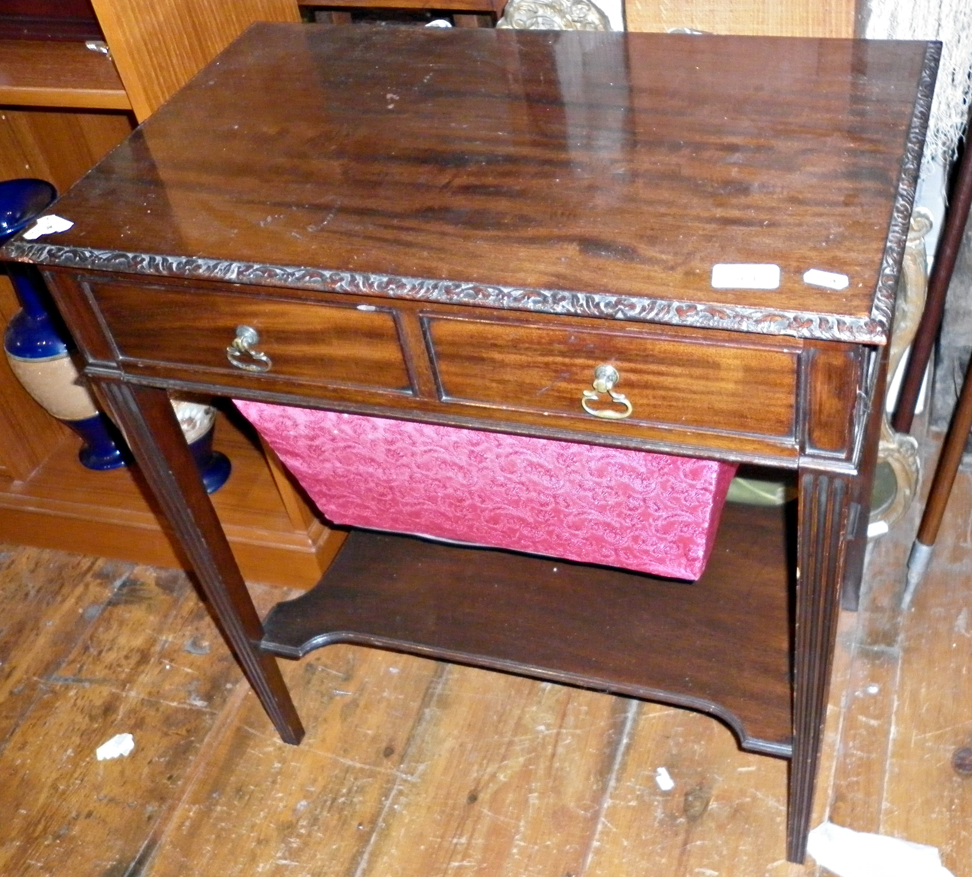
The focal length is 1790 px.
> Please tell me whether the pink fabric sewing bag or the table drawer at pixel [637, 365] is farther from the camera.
I think the pink fabric sewing bag.
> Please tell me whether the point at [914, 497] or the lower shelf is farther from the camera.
I think the point at [914, 497].
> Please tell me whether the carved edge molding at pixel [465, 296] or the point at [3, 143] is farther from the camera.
I think the point at [3, 143].
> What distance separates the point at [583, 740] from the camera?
1.84 metres or so.
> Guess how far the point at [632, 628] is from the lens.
Looks like 1.72 metres.
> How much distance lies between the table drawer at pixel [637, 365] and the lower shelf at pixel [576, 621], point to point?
Somewhere around 0.48 metres.
